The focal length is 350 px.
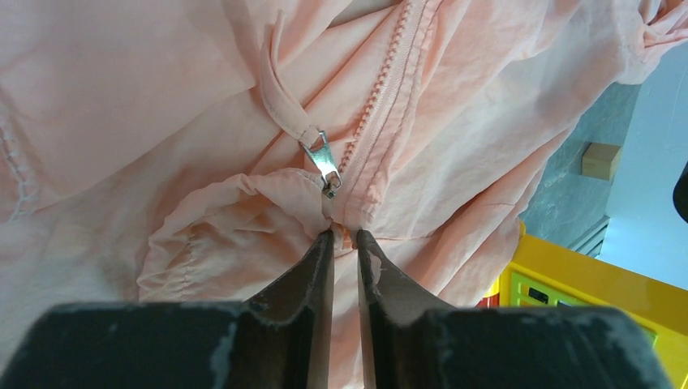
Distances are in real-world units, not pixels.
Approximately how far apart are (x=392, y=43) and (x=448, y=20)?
0.031 metres

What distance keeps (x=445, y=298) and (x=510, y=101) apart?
0.142 m

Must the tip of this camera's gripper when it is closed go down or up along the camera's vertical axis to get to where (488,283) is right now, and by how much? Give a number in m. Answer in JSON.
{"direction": "down", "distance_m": 0.035}

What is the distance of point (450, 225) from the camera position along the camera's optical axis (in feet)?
0.746

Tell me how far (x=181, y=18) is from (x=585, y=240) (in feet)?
1.966

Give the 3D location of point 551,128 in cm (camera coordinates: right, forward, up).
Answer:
(15.2, 26.3, 5.1)

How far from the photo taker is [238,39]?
0.363 ft

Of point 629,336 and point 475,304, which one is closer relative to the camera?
point 629,336

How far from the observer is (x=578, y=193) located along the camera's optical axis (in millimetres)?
434

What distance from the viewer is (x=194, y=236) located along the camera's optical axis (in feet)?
0.413

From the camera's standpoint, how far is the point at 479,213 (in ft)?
0.736

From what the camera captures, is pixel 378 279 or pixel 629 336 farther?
pixel 378 279

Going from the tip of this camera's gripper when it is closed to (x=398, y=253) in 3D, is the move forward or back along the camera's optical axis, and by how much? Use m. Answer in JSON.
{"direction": "forward", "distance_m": 0.056}

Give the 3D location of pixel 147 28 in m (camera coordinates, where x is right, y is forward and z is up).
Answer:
(-0.056, 0.095, 0.046)

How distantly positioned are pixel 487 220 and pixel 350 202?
4.29 inches

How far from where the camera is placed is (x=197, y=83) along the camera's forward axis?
10.5 cm

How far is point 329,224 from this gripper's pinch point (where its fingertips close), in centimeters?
1.0

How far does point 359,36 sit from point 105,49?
0.300 ft

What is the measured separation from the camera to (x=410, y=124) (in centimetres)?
16.2

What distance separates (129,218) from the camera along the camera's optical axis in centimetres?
11.0

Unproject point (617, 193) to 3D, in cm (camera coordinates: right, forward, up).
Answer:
(44.0, 57.0, 0.4)

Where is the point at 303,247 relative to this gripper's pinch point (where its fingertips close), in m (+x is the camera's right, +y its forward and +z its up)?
(-0.018, 0.003, -0.004)

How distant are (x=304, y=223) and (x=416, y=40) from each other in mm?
94

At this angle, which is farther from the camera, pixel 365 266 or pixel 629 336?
pixel 365 266

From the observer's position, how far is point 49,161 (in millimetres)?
84

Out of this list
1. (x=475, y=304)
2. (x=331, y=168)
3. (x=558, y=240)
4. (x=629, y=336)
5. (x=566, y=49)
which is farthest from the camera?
(x=558, y=240)

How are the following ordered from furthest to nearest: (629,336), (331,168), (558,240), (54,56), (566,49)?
(558,240) → (566,49) → (331,168) → (54,56) → (629,336)
